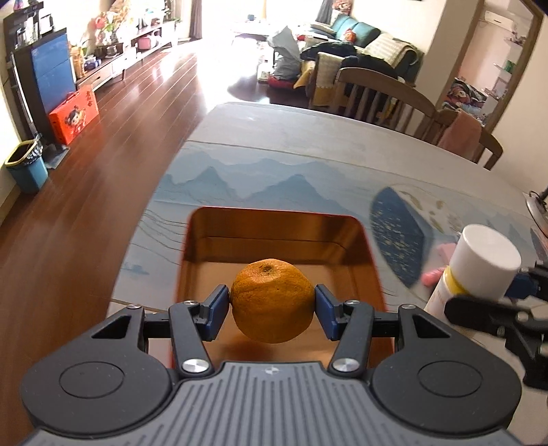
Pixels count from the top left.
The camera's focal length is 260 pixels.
the bench near (308, 144) or the orange near (272, 301) nearer to camera Answer: The orange
Can you estimate how far the open copper-coloured tin near (362, 247) is from the bench near (308, 144) in feet? Answer: 0.9 feet
Is the open copper-coloured tin near (362, 247) or is the spot at (397, 200) the farther one from the camera? Answer: The spot at (397, 200)
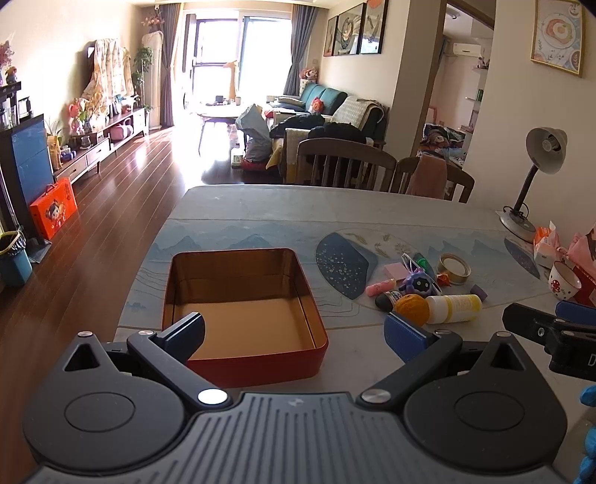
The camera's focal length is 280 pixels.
the orange ball near (412, 308) or the red tin box near (209, 363) nearer to camera Answer: The red tin box
Can you estimate how far the orange ball near (412, 308) is from the pink stick near (380, 289) in feet? Answer: 0.3 feet
Is the purple toy near (416, 284) or is the tape roll near (453, 263) the farther one from the camera? Answer: The tape roll
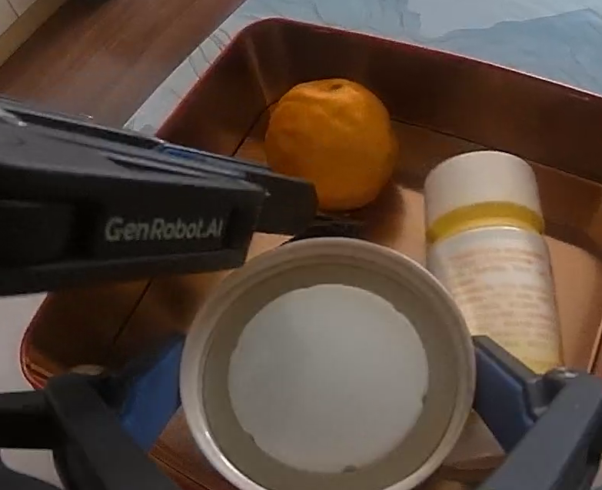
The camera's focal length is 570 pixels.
the round white lid near (327, 371) or the spot at (527, 227) nearer to camera Answer: The round white lid near (327, 371)
Can you estimate how far the round white lid near (327, 371) is from the spot at (10, 205) in feet? Answer: 0.3 feet
Is the spot at (24, 351) or is the spot at (543, 68) the farther one from the camera? Answer: The spot at (543, 68)
